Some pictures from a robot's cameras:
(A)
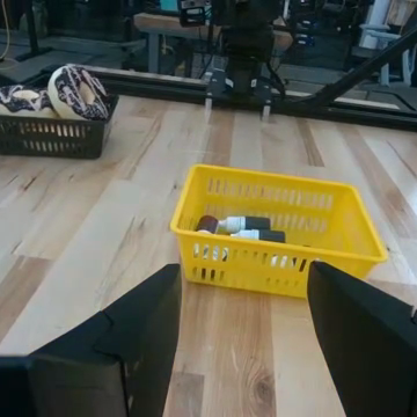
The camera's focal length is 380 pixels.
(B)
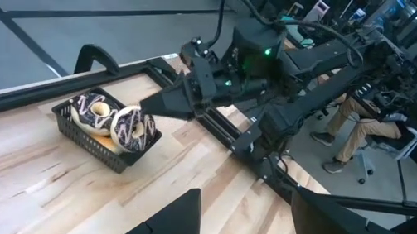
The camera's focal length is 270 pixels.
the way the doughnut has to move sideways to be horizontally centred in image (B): right.
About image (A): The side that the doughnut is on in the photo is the left.
